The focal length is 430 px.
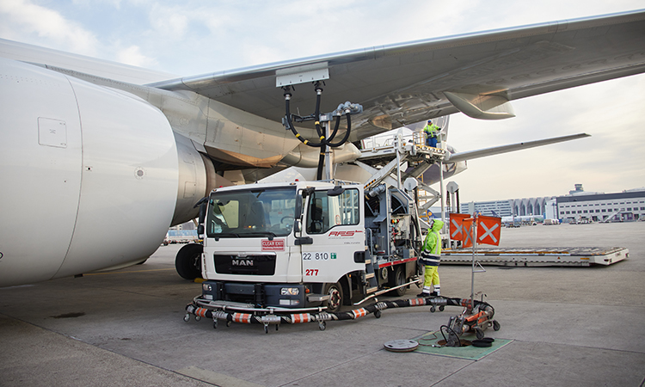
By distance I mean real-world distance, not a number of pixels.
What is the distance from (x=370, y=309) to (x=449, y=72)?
497 cm

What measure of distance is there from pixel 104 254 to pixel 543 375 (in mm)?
6060

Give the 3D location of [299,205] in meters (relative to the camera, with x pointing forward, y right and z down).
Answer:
(6.16, -0.33, 0.18)

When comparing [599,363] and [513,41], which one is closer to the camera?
[599,363]

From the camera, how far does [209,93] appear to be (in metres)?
9.09

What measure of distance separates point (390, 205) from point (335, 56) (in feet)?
10.2

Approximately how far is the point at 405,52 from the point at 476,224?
10.8 feet

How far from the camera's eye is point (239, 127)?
9797 mm

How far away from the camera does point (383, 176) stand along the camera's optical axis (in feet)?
68.3

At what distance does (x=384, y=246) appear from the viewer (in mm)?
8633

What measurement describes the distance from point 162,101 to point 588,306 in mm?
8745

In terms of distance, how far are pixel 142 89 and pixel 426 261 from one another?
6620 millimetres

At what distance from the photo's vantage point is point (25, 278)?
5910 mm

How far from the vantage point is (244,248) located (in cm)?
648

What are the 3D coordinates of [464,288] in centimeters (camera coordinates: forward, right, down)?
(970, 323, 216)

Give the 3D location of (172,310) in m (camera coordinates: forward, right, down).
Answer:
(7.84, -2.75, 2.15)

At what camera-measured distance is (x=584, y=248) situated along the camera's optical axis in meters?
14.6

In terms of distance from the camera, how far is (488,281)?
35.3 feet

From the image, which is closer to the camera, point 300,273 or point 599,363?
point 599,363

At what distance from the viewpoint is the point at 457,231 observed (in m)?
7.87

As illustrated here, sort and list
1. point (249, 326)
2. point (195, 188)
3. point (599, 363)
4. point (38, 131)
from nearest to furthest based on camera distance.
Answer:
point (599, 363)
point (38, 131)
point (249, 326)
point (195, 188)

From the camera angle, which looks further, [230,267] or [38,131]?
[230,267]

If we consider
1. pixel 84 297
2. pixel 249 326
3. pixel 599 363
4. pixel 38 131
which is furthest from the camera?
pixel 84 297
